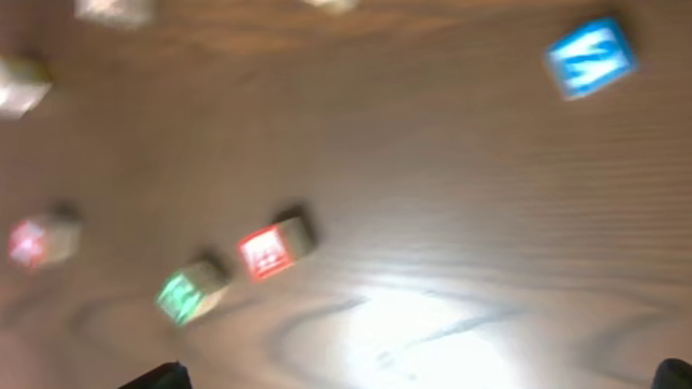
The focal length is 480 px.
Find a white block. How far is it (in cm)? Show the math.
Location: (9, 84)
Endpoints: (6, 117), (9, 58)
Size in pixels = √((9 - 6)² + (117 - 58)²) = 59 px
Real size ≈ 4.7 cm
Depth = focal length × real size / size in pixels = 480 × 4.7 / 59 = 38.2 cm
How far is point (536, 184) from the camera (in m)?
0.292
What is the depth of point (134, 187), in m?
0.383
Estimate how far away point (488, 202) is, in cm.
30.2
